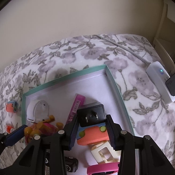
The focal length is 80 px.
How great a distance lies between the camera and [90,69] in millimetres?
177

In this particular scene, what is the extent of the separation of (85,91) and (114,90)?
63 millimetres

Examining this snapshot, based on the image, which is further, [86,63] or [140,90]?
[86,63]

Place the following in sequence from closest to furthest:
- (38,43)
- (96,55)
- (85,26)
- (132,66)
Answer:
(132,66)
(96,55)
(85,26)
(38,43)

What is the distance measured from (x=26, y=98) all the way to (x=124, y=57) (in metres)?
0.30

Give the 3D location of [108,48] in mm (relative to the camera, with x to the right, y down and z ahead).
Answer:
(65, -128, 241)

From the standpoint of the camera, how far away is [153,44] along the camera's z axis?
11.49 inches

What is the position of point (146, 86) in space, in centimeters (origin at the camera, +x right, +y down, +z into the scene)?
(14.4, -0.6, 16.8)

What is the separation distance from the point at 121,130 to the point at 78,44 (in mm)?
290

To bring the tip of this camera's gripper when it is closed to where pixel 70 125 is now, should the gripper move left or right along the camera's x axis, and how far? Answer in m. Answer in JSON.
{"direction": "left", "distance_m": 0.027}

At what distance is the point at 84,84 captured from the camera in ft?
0.63

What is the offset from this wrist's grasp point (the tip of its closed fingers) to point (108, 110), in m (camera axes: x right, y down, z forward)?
(0.034, -0.003, 0.032)

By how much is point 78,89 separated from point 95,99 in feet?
0.15

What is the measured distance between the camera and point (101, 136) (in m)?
0.12

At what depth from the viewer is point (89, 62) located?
223 mm

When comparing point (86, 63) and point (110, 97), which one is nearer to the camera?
point (110, 97)

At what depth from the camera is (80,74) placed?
0.18 m

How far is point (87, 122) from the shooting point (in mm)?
98

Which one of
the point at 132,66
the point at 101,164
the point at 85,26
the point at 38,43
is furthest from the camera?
the point at 38,43

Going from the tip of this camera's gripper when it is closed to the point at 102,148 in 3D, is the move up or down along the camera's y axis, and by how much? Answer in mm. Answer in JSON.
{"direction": "down", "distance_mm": 50}

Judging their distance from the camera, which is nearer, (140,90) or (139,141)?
(139,141)

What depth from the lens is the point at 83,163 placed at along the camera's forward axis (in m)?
0.11

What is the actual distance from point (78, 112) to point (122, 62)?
182 millimetres

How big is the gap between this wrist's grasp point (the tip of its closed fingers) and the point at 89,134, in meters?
0.03

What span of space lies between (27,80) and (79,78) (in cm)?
20.2

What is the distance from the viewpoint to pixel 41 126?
0.317ft

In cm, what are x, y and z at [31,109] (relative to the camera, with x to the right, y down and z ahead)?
(-10.4, 3.7, 12.6)
